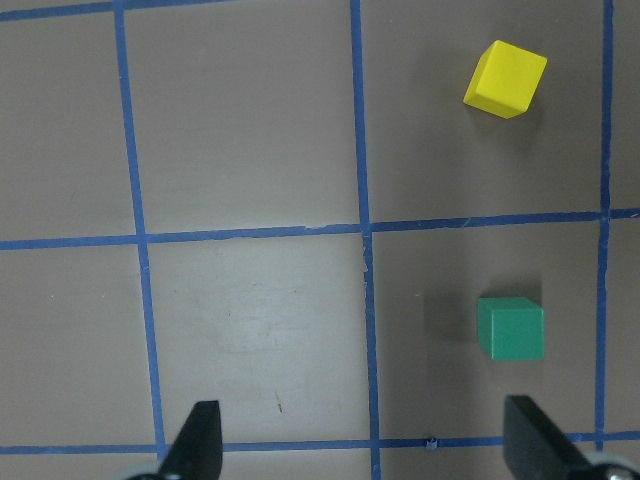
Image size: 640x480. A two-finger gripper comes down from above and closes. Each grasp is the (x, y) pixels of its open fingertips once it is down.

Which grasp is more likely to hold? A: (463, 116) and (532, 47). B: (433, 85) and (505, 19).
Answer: A

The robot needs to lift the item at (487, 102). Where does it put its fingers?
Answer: [[464, 69], [534, 98]]

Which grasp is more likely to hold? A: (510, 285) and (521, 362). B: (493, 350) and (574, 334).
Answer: A

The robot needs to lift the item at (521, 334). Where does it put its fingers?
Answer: [[465, 327], [547, 320]]

